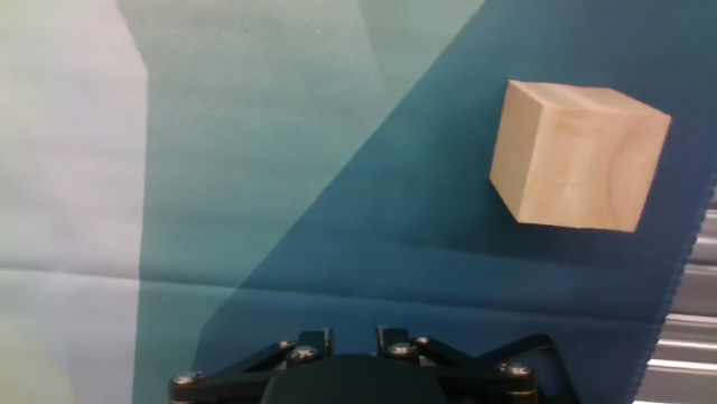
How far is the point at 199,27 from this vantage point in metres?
0.27

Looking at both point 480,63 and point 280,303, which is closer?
point 480,63

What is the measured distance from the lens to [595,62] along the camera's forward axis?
10.88 inches

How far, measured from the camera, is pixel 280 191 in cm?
30.6

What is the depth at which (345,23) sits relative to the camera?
0.880ft

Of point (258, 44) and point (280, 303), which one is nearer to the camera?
point (258, 44)

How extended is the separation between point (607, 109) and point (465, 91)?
7.7 centimetres

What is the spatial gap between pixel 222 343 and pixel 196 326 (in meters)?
0.02

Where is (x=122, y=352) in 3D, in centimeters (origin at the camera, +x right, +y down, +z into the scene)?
(-16.6, 10.8, 35.3)

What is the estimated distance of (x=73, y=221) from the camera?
0.31 m

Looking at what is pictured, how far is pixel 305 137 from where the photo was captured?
0.29m

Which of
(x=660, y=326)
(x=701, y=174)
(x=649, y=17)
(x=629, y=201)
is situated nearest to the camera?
(x=629, y=201)

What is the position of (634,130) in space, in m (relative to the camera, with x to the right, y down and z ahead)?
(0.123, -0.030, 0.230)

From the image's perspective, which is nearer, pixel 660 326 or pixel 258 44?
pixel 258 44

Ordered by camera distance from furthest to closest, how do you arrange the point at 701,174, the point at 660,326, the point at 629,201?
the point at 660,326 → the point at 701,174 → the point at 629,201

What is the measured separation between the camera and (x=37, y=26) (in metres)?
0.27

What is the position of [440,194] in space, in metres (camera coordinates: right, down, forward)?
(0.048, -0.001, 0.307)

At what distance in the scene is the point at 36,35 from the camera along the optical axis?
10.64 inches

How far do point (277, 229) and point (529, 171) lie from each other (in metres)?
0.16

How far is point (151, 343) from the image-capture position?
0.35m

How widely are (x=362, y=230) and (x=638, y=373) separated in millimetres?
225

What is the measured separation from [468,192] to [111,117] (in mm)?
211

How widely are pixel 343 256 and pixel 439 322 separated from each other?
82 millimetres
